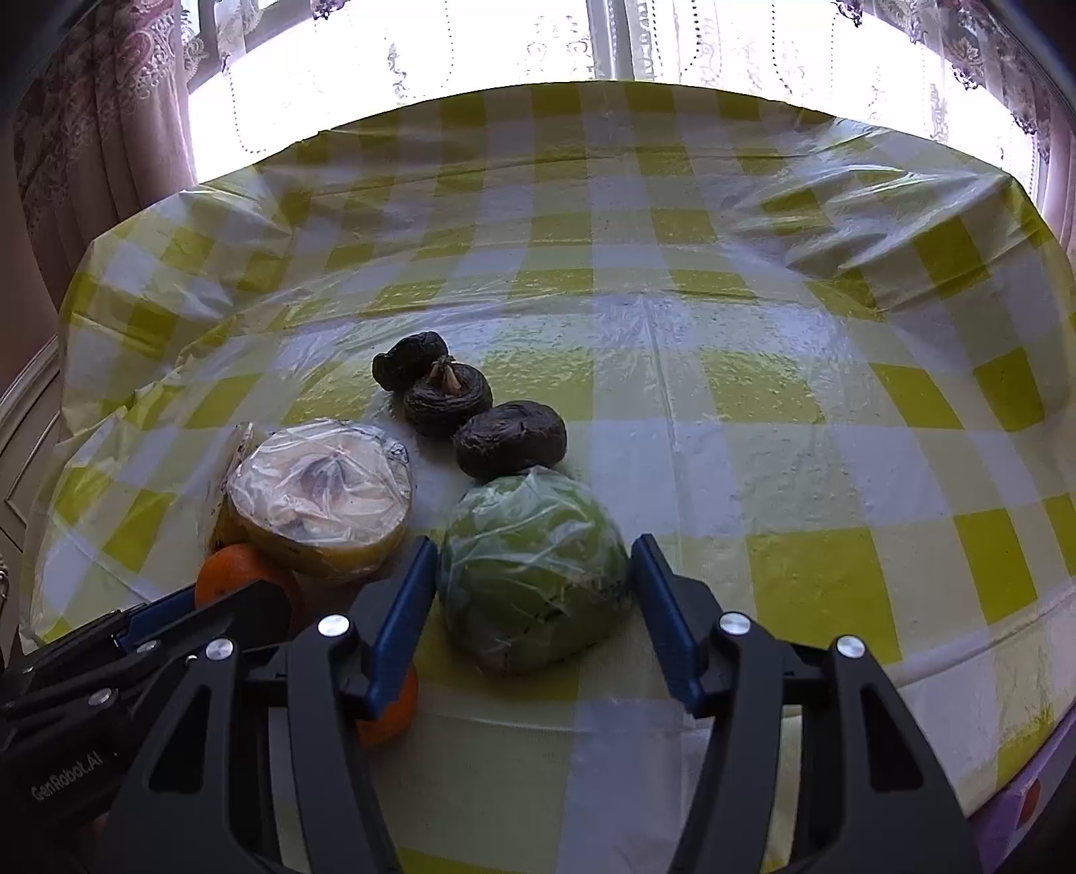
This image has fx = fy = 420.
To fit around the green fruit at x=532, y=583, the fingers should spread 2.1 inches.
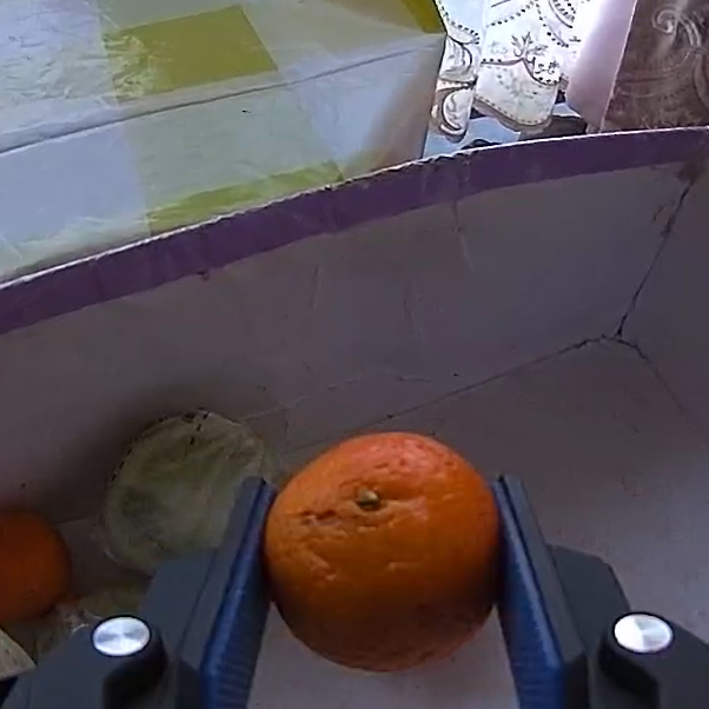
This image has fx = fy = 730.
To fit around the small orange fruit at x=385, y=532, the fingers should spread 1.3 inches.
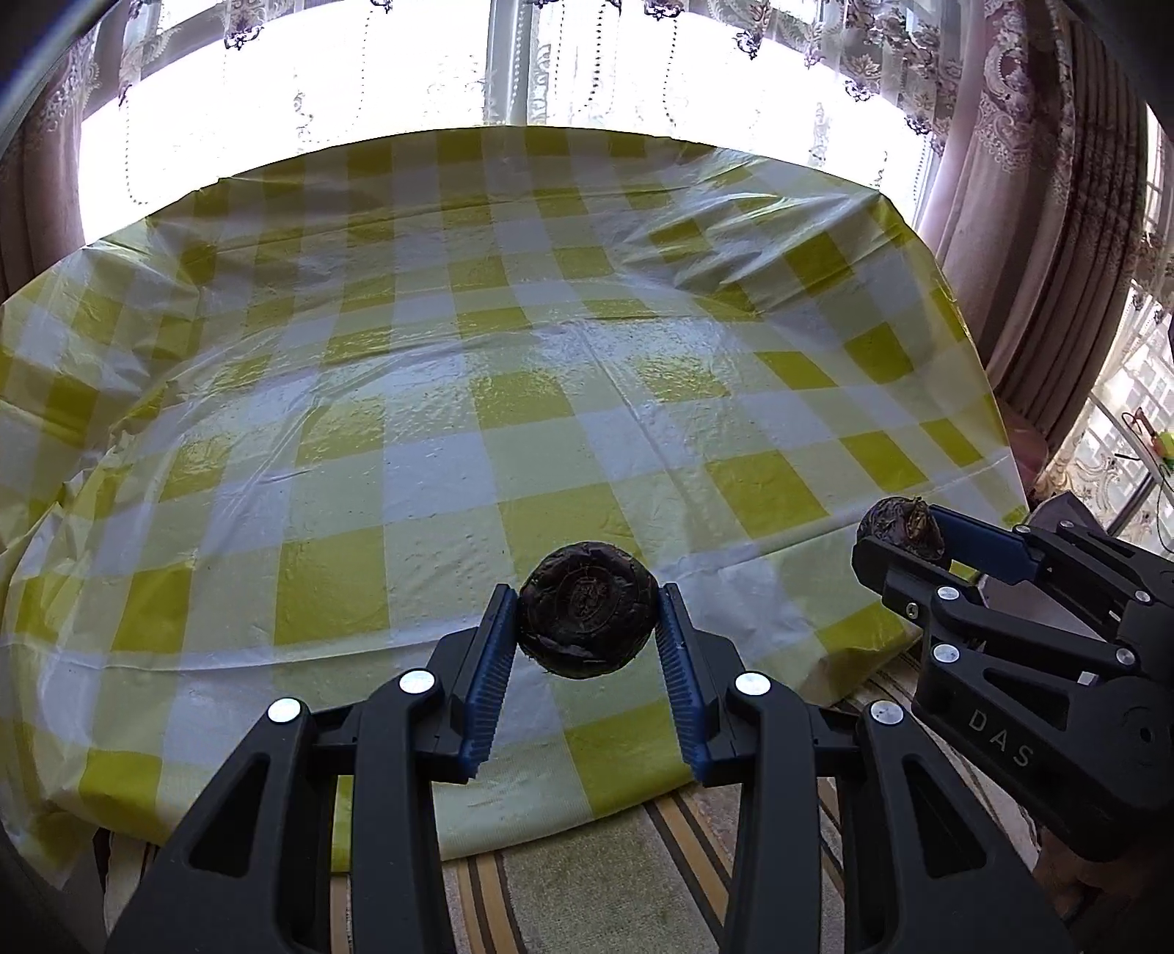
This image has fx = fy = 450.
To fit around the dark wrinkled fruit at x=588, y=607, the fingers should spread 1.4 inches.
